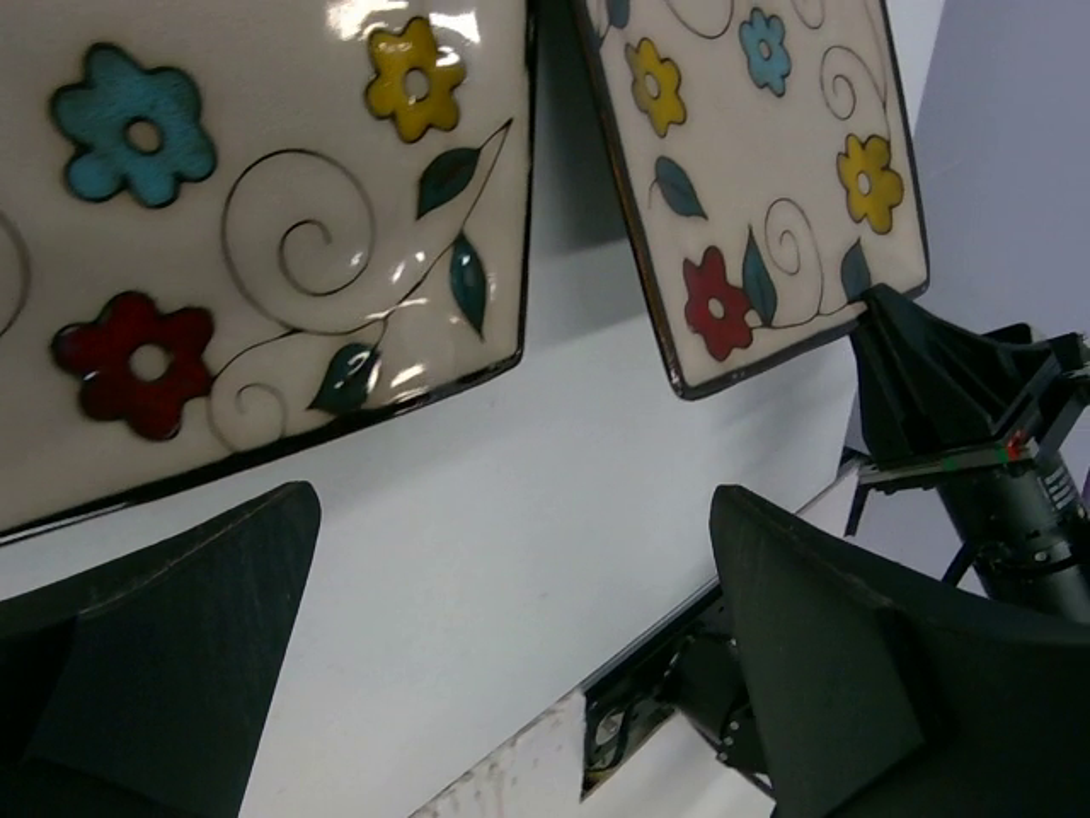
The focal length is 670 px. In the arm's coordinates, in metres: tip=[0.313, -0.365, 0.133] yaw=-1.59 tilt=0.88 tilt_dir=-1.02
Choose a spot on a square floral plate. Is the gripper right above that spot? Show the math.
Square floral plate: at (266, 196)
Going straight down, the gripper lands at: (318, 385)
Gap right in the picture ~ -0.004 m
Gap up in the picture ~ 0.056 m
Picture right, in the arm's axes = (cos(yaw), sin(yaw)) = (cos(-1.59), sin(-1.59)) = (-0.019, -1.000)
Picture up, in the arm's axes = (-sin(yaw), cos(yaw)) = (1.000, -0.019)
Move = gap right * picture right + gap up * picture up = -0.004 * (-0.019, -1.000) + 0.056 * (1.000, -0.019) = (0.056, 0.003) m
Goal = tip + move = (0.313, -0.365) + (0.056, 0.003) = (0.369, -0.362) m
Length of the move = sqrt(0.056**2 + 0.003**2) = 0.056 m
Lined up (within 0.02 m)? 0.056 >= 0.02, so no
